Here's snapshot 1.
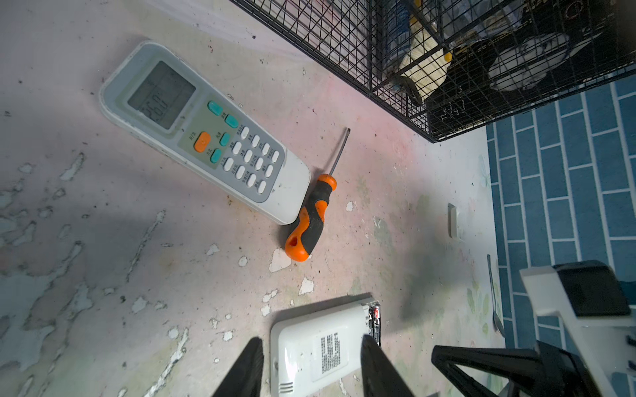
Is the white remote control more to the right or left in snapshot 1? left
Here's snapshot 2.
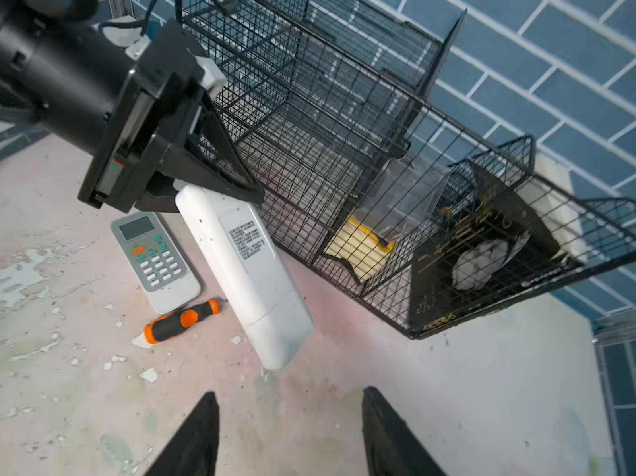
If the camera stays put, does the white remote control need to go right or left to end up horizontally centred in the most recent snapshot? right
